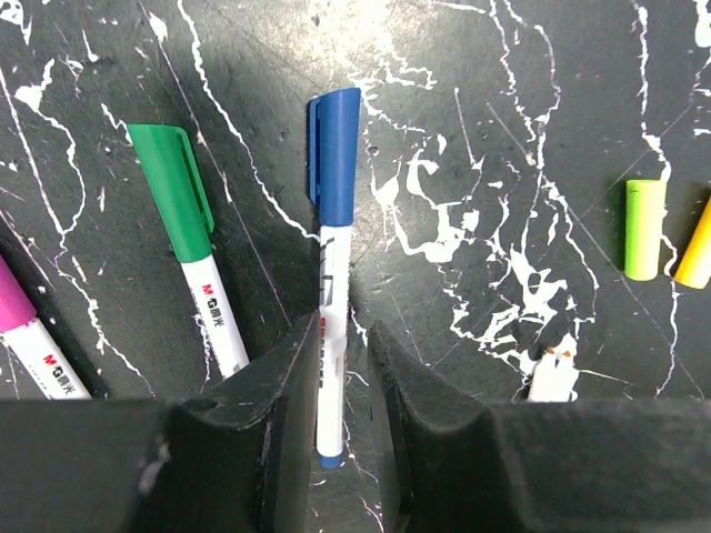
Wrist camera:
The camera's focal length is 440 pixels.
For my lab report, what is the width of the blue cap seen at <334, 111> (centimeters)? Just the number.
1.5
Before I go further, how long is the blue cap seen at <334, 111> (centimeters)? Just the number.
4.0
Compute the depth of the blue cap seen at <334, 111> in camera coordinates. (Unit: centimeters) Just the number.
12.5
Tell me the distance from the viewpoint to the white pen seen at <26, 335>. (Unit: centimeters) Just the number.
13.1
